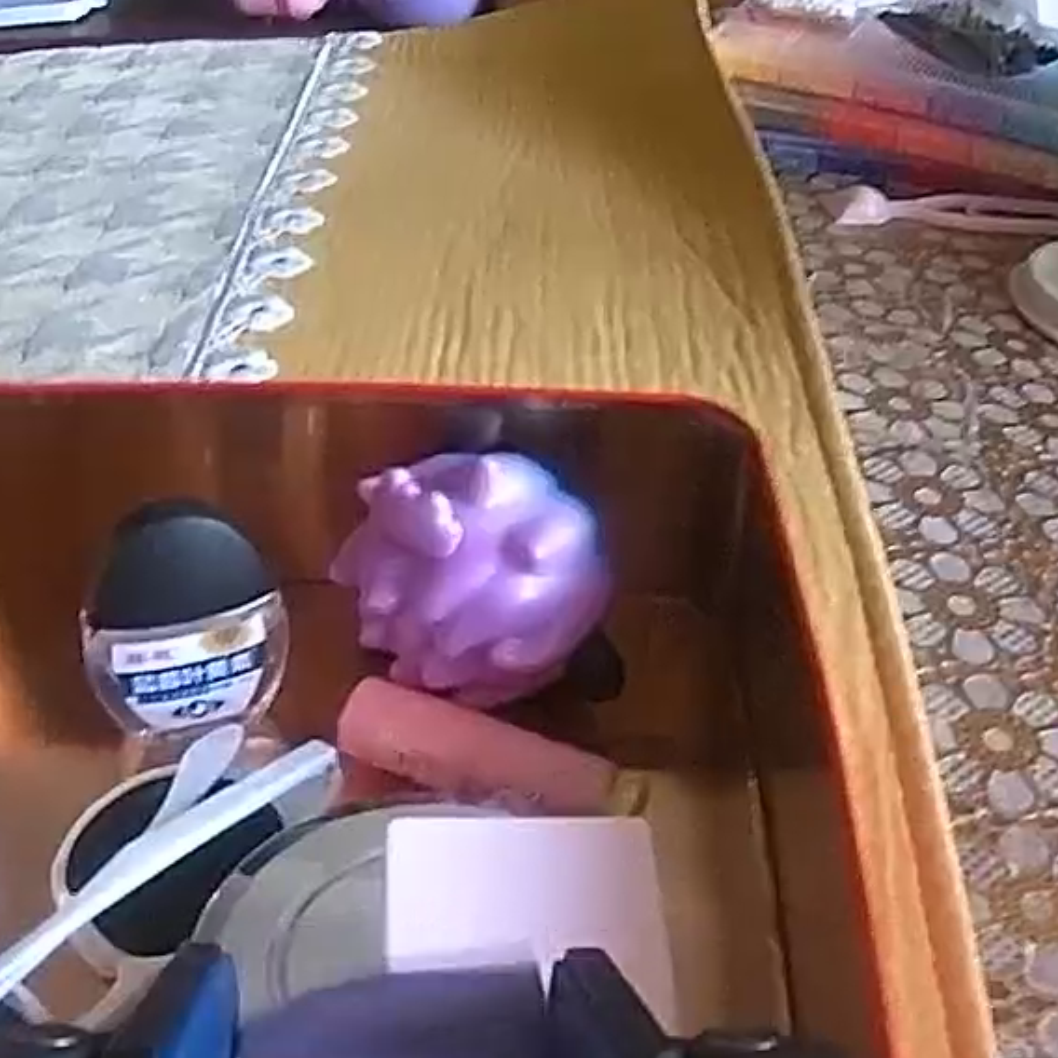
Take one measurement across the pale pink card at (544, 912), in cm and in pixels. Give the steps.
Physical size ≈ 4.2 cm
Opposite edges: (384, 906), (664, 918)
Apparent size = √((664 − 384)² + (918 − 906)²) = 280 px
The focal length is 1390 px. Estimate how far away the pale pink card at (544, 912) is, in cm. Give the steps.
Distance from the camera = focal length × physical size / apparent size = 1390 × 4.2 / 280 = 20.9 cm
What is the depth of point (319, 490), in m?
0.291
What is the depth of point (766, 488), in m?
0.251
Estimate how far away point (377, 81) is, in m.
0.593
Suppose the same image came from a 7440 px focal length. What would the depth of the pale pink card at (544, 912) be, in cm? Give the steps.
Distance from the camera = focal length × physical size / apparent size = 7440 × 4.2 / 280 = 111.6 cm
